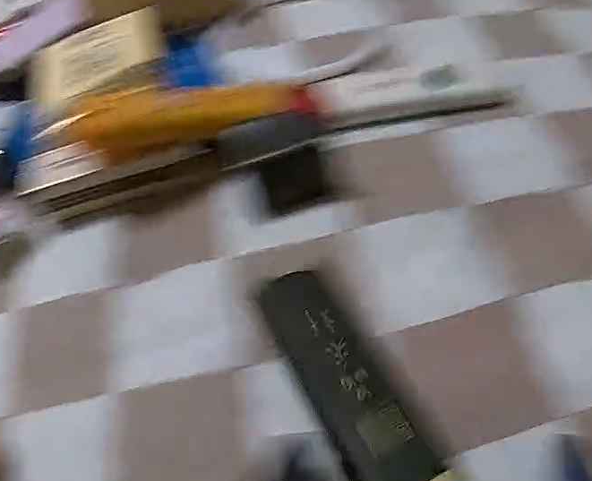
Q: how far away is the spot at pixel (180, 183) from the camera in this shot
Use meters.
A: Close to 0.197 m.
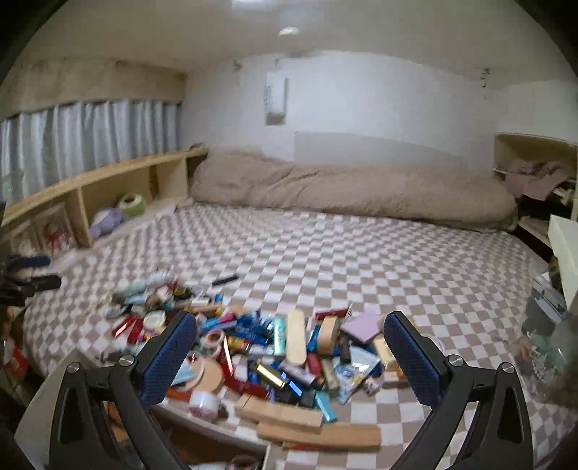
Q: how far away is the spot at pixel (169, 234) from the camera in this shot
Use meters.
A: Close to 0.812 m.
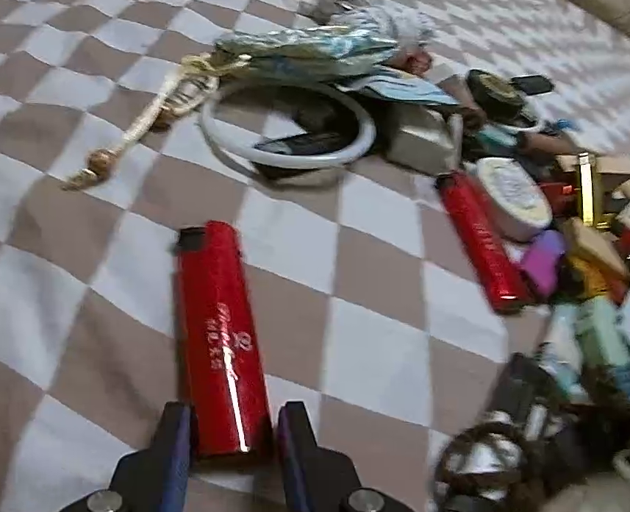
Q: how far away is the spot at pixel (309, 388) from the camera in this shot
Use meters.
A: Close to 0.135 m.
